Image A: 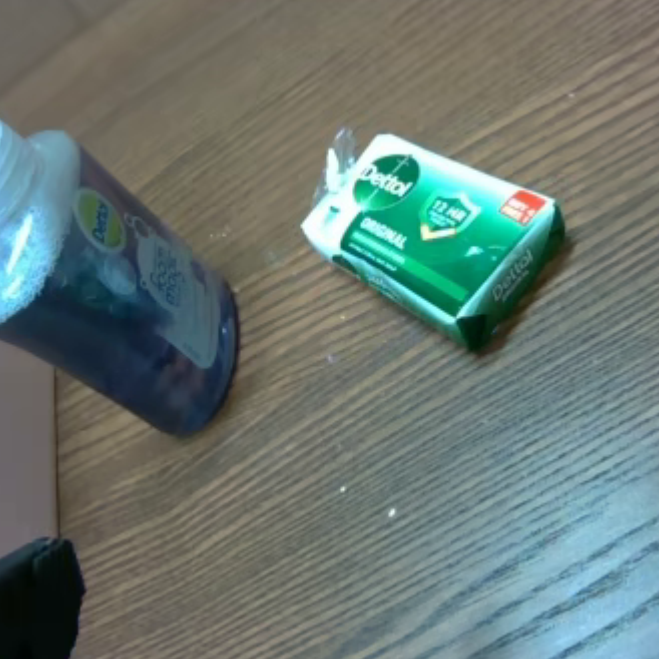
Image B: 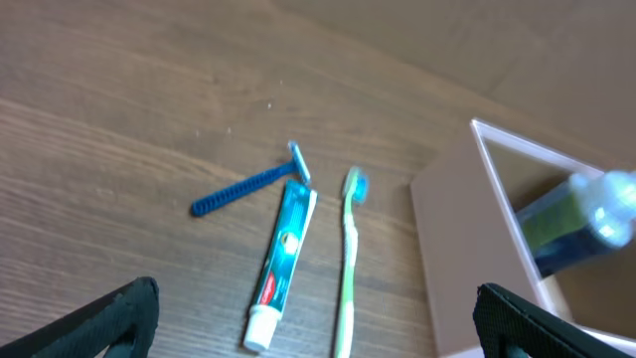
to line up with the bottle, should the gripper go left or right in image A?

left

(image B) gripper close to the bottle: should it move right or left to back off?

left

